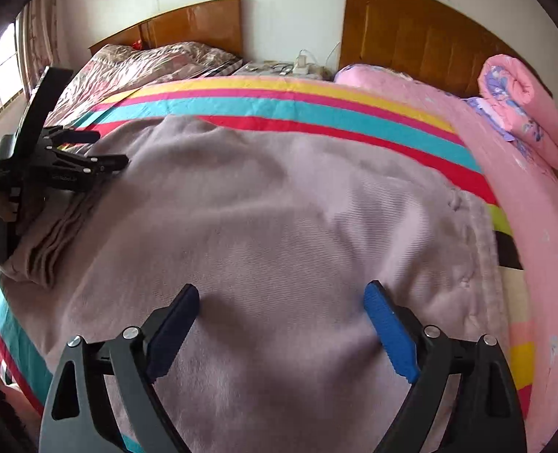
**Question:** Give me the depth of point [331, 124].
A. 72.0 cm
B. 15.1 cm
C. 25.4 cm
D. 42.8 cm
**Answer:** C. 25.4 cm

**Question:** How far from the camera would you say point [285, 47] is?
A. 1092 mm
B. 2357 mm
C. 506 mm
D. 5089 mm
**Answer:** A. 1092 mm

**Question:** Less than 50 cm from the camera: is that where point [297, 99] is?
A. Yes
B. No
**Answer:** A. Yes

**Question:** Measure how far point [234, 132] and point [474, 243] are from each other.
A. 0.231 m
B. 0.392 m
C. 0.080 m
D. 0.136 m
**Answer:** A. 0.231 m

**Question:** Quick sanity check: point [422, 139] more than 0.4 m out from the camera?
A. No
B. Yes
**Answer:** A. No

